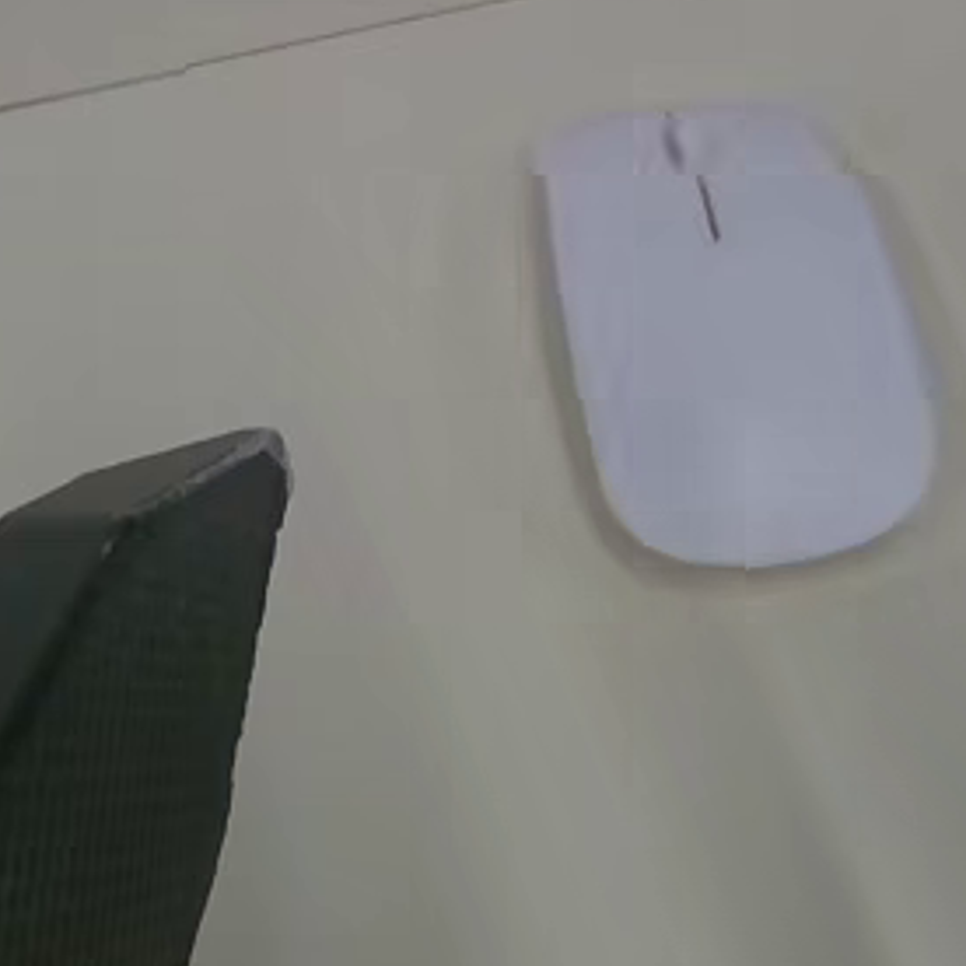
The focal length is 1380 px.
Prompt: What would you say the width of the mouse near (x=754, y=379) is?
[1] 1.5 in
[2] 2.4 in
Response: 2

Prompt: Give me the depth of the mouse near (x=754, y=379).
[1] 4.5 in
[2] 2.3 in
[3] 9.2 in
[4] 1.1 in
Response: 3

